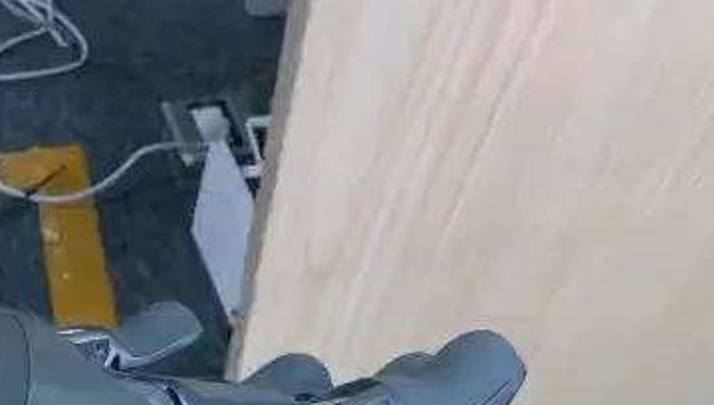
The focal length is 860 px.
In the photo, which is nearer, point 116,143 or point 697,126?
point 697,126

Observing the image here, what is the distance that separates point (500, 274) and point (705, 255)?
0.475ft

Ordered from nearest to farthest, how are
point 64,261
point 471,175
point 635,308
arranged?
1. point 471,175
2. point 635,308
3. point 64,261

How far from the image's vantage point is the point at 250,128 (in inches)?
36.44

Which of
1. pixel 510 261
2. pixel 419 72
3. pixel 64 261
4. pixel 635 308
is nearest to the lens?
pixel 419 72

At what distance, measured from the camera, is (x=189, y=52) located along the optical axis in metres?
1.219

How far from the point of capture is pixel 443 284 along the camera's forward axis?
0.429 m

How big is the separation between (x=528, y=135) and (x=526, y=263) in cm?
10.1

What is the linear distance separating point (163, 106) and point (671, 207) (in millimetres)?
808

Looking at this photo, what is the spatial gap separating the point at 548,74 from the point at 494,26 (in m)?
0.043

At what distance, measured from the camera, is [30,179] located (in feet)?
3.283

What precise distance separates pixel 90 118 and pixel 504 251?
2.596ft

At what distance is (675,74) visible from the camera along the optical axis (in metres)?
0.368

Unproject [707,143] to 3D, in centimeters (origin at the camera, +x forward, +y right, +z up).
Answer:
(42.1, 16.6, 2.9)

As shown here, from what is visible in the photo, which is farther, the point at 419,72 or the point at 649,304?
the point at 649,304

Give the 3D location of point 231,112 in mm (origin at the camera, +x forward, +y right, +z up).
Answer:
(1138, -170, 122)

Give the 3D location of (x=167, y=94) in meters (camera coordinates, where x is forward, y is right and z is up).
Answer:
(1.151, -0.260, 0.148)

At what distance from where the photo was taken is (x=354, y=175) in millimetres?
338

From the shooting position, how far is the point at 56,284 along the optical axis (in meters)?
0.925

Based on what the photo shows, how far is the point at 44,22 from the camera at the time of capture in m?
1.172

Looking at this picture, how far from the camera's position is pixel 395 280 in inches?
16.13

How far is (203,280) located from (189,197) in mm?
123

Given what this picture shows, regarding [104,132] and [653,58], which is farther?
[104,132]
